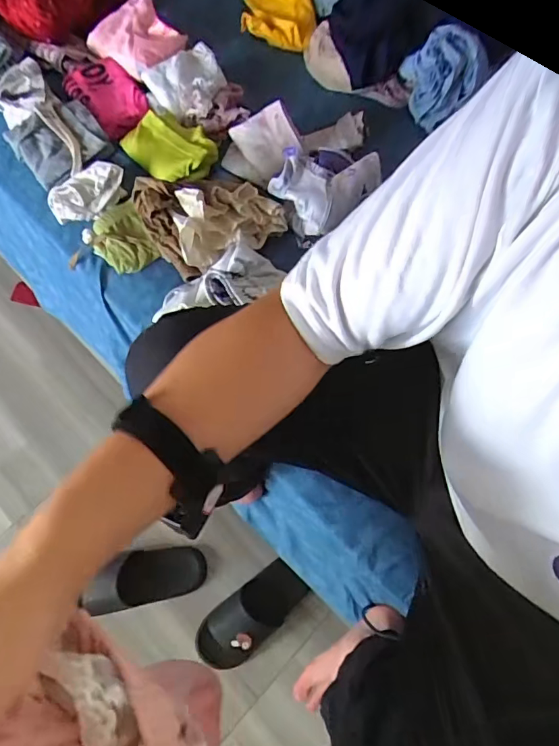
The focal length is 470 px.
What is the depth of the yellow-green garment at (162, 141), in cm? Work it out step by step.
Endpoints: (140, 120), (206, 177)
Physical span ~ 14.6 cm
Apparent span = sqrt((206 - 140)**2 + (177 - 120)**2) = 87 px
Depth = focal length * physical span / apparent span = 470 * 14.6 / 87 = 78.9 cm
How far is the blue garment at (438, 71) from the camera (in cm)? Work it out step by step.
Endpoints: (479, 38), (409, 110)
Physical span ~ 17.1 cm
Apparent span = sqrt((479 - 409)**2 + (110 - 38)**2) = 100 px
Depth = focal length * physical span / apparent span = 470 * 17.1 / 100 = 80.4 cm
